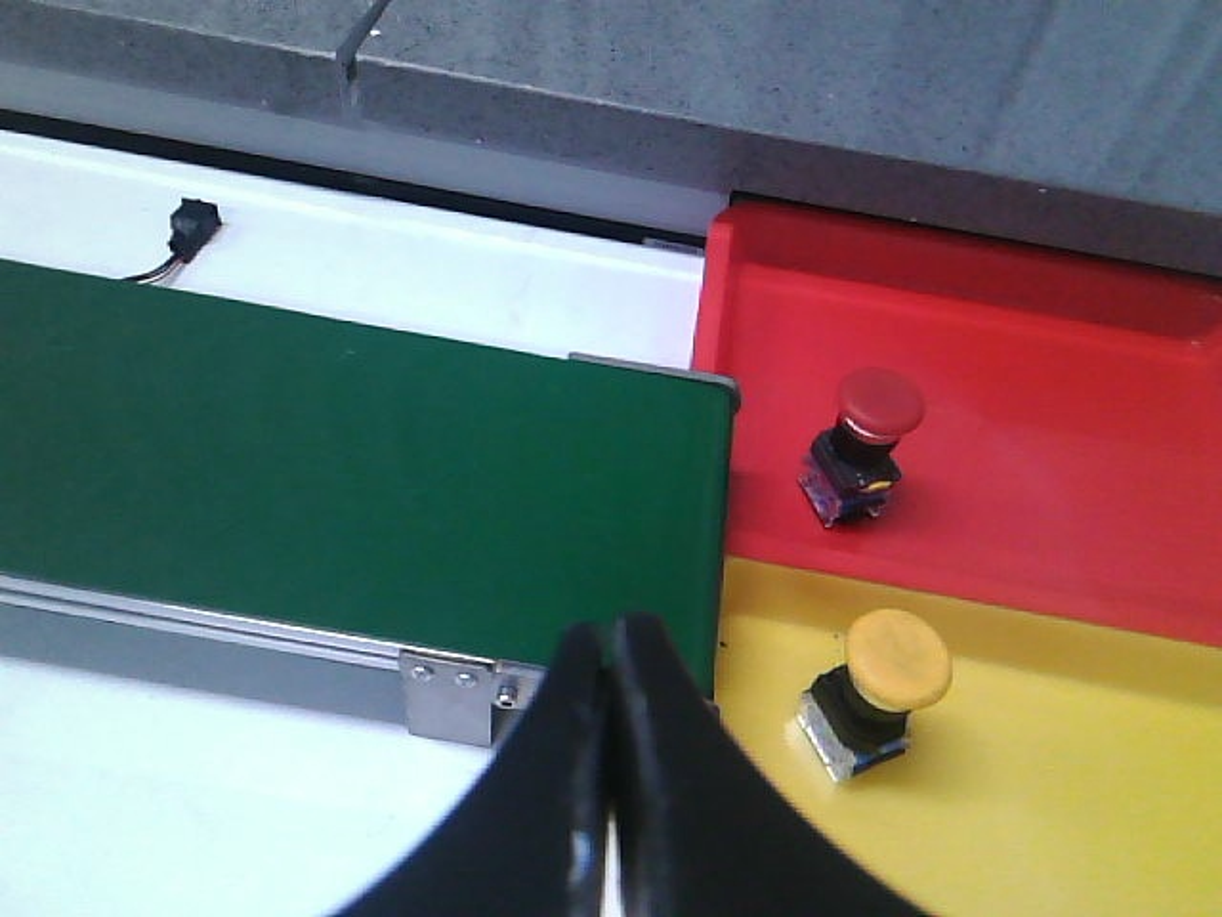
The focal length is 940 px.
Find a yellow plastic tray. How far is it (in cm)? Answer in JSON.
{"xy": [1058, 788], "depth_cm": 38.8}
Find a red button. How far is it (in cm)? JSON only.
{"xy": [881, 402], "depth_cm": 41.1}
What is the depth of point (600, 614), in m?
0.34
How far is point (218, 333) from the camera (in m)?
0.41
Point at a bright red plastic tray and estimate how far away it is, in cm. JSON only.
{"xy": [1058, 491], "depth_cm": 48.9}
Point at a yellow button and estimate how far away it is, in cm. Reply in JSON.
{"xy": [898, 658], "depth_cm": 33.6}
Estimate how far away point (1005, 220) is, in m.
0.52
